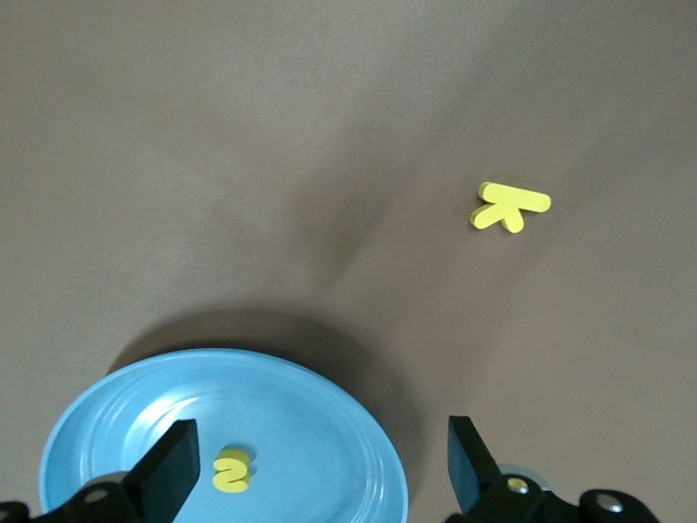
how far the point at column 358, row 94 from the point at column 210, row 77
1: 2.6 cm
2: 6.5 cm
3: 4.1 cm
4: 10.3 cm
2
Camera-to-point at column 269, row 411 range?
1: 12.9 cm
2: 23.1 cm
2
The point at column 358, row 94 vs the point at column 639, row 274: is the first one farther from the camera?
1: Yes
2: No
2
